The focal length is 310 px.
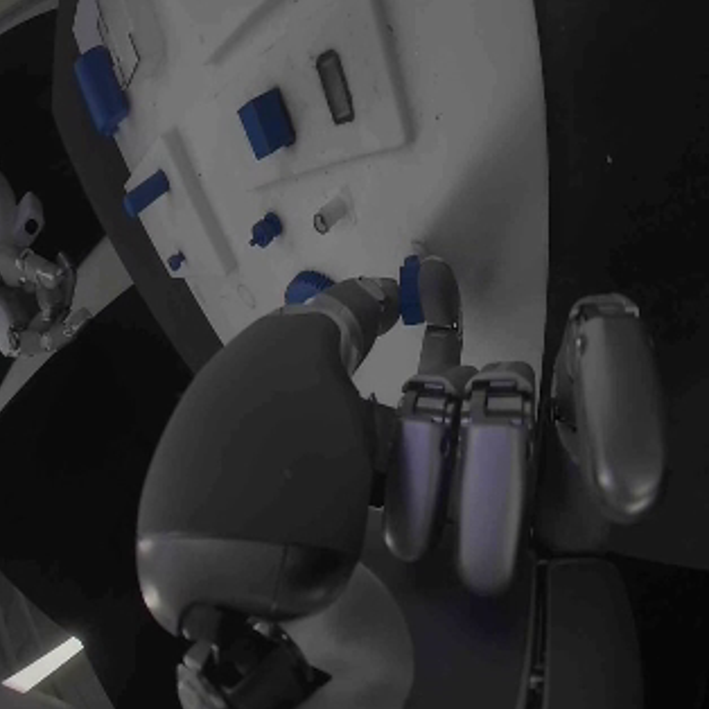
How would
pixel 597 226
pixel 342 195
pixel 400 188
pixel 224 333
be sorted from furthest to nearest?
pixel 224 333 → pixel 342 195 → pixel 400 188 → pixel 597 226

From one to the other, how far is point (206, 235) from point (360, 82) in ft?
0.585

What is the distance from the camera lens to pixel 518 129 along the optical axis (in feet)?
0.281

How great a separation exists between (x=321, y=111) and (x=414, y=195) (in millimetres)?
50

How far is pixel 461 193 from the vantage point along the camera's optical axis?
0.372 ft

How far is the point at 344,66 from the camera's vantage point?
9.7 cm

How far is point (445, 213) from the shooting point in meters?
0.123

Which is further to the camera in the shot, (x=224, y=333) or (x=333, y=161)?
(x=224, y=333)

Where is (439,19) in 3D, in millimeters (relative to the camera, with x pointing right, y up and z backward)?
(27, 90, -76)

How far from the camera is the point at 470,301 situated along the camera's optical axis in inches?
5.68

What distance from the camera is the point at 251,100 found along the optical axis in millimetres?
111

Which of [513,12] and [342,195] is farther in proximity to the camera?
[342,195]

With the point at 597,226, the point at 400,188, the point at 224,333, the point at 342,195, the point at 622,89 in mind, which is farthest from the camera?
the point at 224,333

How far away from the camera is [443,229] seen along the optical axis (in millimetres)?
129

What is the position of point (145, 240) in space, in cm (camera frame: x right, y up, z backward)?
(-31.1, 13.0, -38.5)

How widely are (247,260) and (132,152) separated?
0.588ft

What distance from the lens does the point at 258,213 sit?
0.643 feet

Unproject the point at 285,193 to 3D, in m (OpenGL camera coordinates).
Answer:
(-0.042, 0.076, -0.171)

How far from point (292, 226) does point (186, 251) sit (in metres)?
0.149

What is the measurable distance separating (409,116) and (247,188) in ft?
0.368

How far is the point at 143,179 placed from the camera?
9.28 inches

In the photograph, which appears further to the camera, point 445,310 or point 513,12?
point 445,310

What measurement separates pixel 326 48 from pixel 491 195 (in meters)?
0.080
